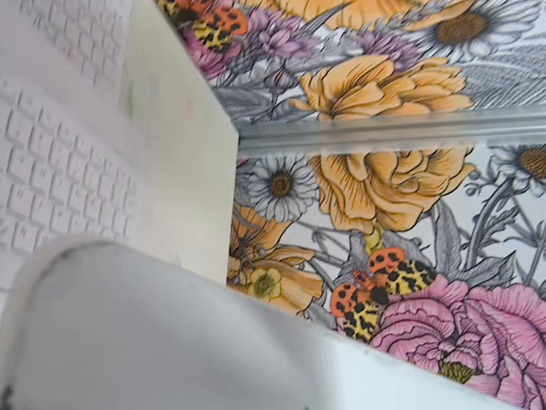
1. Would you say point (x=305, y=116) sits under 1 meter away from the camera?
yes
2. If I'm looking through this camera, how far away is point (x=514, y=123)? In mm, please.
728 millimeters
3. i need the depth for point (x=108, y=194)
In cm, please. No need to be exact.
30 centimeters
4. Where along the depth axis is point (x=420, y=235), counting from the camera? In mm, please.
740 millimeters
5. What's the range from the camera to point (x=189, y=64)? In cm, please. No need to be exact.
54 centimeters
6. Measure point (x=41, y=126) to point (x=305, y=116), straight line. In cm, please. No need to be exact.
57 centimeters
